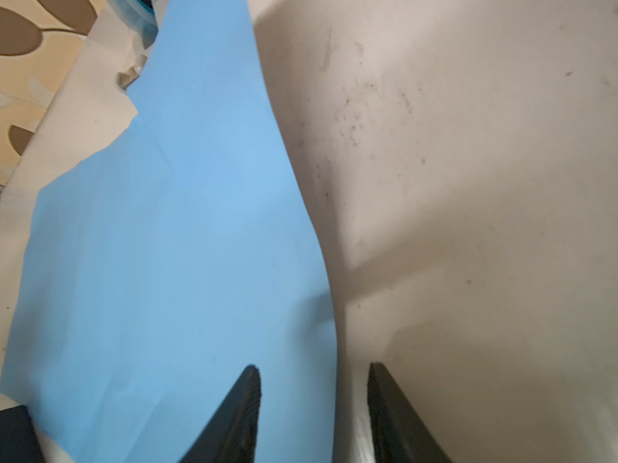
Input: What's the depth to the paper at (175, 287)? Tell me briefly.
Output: It's about 16.3cm away.
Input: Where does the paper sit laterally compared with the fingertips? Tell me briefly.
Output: Roughly 8.4cm left.
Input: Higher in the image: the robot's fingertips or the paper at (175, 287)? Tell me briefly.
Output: The paper at (175, 287) is higher in the image.
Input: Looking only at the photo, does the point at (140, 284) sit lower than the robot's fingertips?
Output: No.
